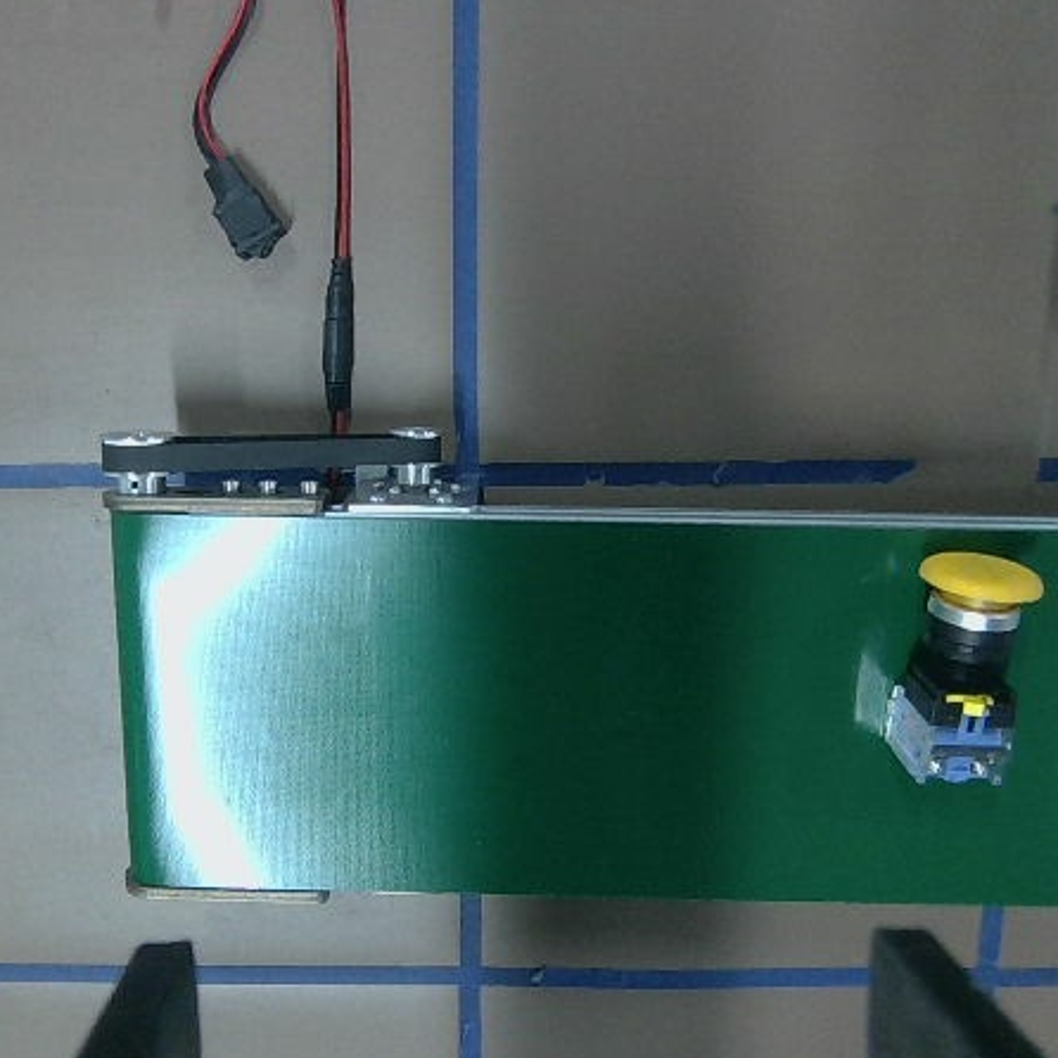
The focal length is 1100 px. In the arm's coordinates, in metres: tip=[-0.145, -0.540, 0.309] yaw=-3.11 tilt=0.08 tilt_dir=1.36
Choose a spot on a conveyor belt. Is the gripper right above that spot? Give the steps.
Conveyor belt: at (622, 750)
Spot straight below the gripper: (488, 594)
Offset right in the image ~ 0.050 m
Offset up in the image ~ -0.061 m
Image right, in the arm's axes = (cos(yaw), sin(yaw)) = (cos(-3.11), sin(-3.11)) = (-1.000, -0.032)
Image up, in the arm's axes = (-sin(yaw), cos(yaw)) = (0.032, -1.000)
Move = offset right * image right + offset up * image up = 0.050 * (-1.000, -0.032) + (-0.061) * (0.032, -1.000) = (-0.052, 0.059) m
New position = tip + move = (-0.145, -0.540) + (-0.052, 0.059) = (-0.197, -0.481) m
Length of the move = sqrt((-0.052)**2 + 0.059**2) = 0.079 m
Lined up (within 0.02 m)? 0.079 >= 0.02, so no
